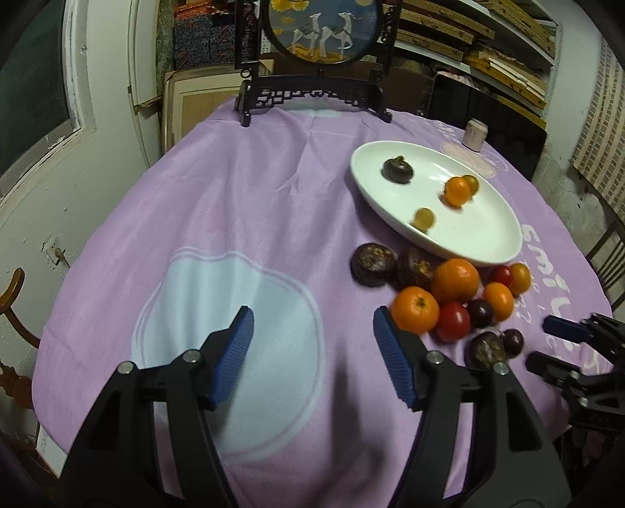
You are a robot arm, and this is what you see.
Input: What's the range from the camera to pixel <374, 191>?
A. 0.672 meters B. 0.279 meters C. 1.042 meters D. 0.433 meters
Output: B. 0.279 meters
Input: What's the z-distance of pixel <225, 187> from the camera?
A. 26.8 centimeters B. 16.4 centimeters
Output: A. 26.8 centimeters
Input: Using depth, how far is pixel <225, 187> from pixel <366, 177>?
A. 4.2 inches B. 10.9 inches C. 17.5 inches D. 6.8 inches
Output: D. 6.8 inches
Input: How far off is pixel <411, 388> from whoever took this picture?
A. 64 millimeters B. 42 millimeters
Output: A. 64 millimeters
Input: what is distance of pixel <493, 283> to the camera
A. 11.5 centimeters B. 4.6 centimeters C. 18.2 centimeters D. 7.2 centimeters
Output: C. 18.2 centimeters
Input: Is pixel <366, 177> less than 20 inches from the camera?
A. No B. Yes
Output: B. Yes
